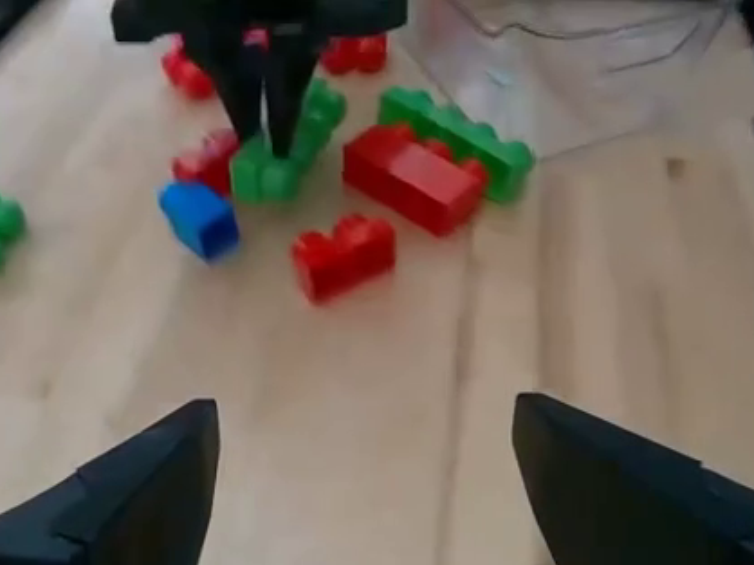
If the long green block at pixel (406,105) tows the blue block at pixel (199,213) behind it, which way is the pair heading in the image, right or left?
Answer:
Right.
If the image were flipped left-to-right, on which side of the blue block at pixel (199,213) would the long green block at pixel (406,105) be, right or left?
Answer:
Left.
